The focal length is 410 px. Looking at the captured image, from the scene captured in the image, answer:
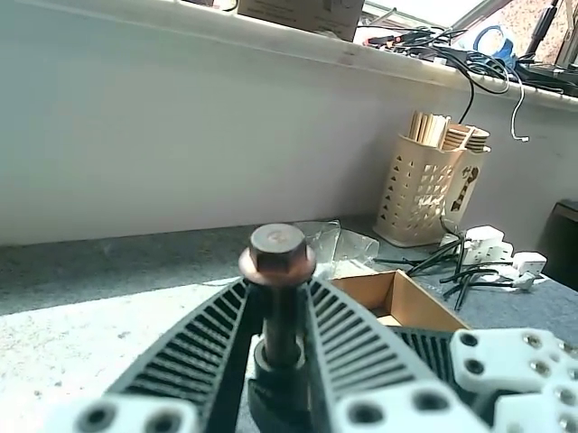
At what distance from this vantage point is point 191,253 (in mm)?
491

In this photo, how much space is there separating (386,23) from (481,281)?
40.64 inches

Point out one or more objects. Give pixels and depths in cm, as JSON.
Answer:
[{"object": "sleeve", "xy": [278, 359], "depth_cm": 13.0}]

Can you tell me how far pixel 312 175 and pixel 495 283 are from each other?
298mm

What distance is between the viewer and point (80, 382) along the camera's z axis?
291mm

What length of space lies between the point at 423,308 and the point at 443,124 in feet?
1.042

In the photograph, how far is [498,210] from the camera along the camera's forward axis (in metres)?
0.933

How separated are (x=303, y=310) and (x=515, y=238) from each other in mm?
1090

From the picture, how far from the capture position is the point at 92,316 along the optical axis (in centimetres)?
35.6

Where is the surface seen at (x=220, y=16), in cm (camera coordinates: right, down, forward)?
(-7.0, -20.6, 42.2)

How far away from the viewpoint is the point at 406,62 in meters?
0.593

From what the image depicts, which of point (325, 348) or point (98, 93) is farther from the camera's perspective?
point (98, 93)

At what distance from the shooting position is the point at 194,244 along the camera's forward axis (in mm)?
511

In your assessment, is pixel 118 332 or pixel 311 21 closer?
pixel 118 332

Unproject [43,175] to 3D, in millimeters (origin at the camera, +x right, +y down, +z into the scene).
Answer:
(-254, -42, 423)

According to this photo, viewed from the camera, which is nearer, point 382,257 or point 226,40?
point 226,40

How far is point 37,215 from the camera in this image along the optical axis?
435mm

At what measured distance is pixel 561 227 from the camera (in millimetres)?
1175
